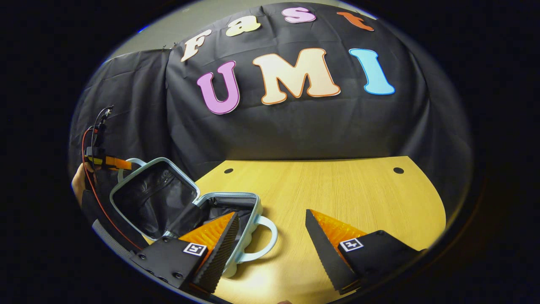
What is the true 3D distance from the spot at pixel (323, 218) to the spot at pixel (234, 90) (centimetres)? A rough figure will do. Use a full sentence. The distance of the spot at pixel (323, 218) from the spot at pixel (234, 90) is about 69 centimeters.
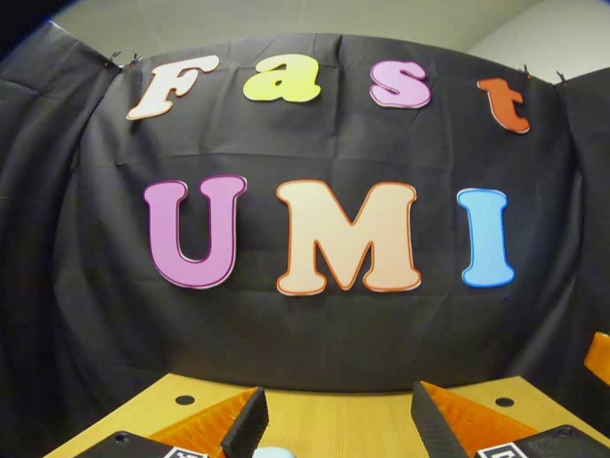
What is the true 3D distance from the spot at pixel (323, 196) to the spot at pixel (215, 155) (centimetres)? A rough figure will do. Use a full sentence. The distance of the spot at pixel (323, 196) from the spot at pixel (215, 155) is about 31 centimeters.
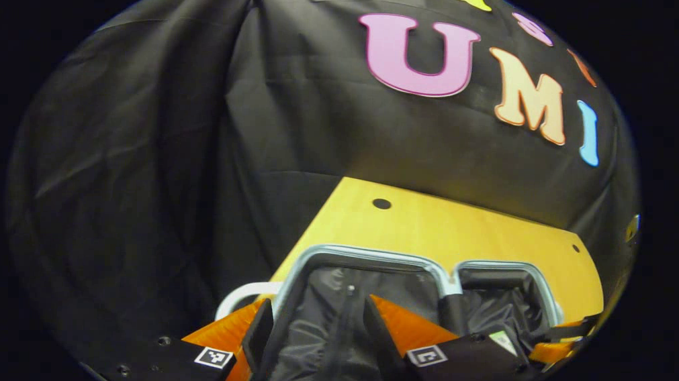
What is the true 3D distance from the spot at pixel (325, 224) to the spot at pixel (256, 174) (centimetres)? A rough figure will do. Use a full sentence. The distance of the spot at pixel (325, 224) from the spot at pixel (256, 174) is about 38 centimeters.
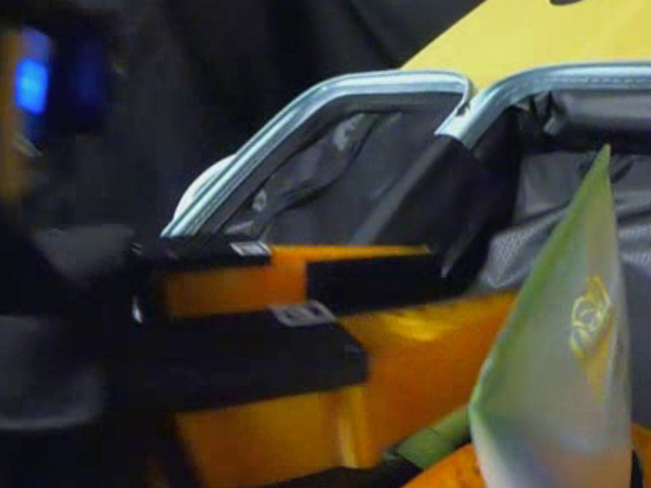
What is the true 3D distance from the spot at pixel (438, 101) to the spot at pixel (638, 27) (centimetres)? A rough figure will do. Use a full sentence. The distance of the spot at pixel (438, 101) from the spot at pixel (638, 27) is about 24 centimeters.
